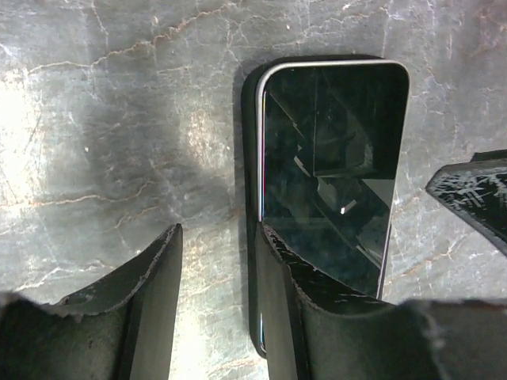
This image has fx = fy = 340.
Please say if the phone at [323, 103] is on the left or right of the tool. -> Right for the phone at [323, 103].
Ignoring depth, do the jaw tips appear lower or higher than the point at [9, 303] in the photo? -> In the photo, the jaw tips appear higher than the point at [9, 303].
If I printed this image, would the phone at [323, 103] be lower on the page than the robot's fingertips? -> No.
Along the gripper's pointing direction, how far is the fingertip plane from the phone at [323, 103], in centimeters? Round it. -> Still 4 centimeters.
